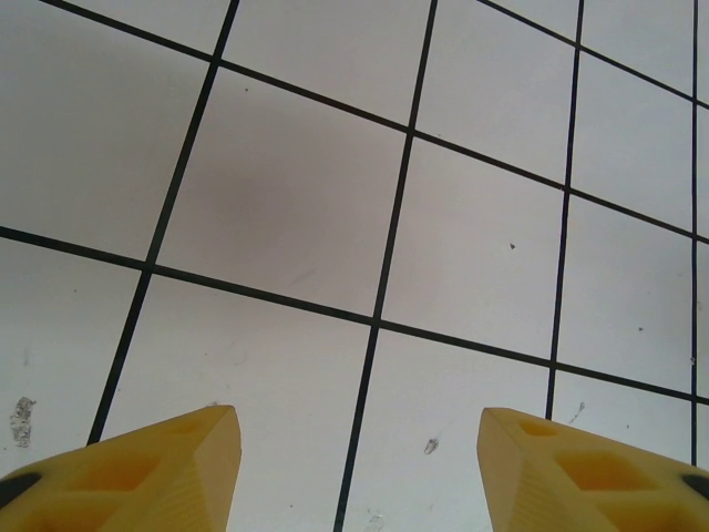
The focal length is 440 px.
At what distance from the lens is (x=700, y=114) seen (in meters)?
0.30

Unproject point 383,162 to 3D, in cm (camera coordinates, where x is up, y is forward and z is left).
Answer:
(5.3, 21.8, -1.6)

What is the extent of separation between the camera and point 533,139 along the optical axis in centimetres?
24.9

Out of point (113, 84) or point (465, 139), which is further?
point (465, 139)

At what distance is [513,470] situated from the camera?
0.240 feet

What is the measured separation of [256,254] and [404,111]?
10.8cm

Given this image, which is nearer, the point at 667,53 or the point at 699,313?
the point at 699,313

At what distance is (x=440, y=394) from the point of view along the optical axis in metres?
0.20

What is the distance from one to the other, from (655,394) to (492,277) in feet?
0.39

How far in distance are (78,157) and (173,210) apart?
1.65 inches

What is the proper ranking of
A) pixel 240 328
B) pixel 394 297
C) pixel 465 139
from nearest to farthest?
1. pixel 240 328
2. pixel 394 297
3. pixel 465 139

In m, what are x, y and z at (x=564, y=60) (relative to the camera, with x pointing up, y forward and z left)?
(0.128, 0.268, -0.131)

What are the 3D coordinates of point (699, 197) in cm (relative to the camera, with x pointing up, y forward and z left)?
(4.6, 28.3, -22.7)

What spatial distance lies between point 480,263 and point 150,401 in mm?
163

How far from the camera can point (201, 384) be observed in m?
0.17

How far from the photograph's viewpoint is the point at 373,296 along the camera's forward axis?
0.20m

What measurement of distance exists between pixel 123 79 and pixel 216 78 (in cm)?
3.9

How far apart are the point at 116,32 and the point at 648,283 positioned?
12.09 inches

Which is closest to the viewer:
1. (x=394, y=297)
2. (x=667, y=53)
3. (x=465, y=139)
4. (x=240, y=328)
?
(x=240, y=328)

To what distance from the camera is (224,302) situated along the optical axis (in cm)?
18.3

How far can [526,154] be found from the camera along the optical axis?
0.25 m

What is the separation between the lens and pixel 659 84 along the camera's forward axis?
0.29 meters

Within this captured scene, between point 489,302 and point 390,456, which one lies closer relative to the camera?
point 390,456
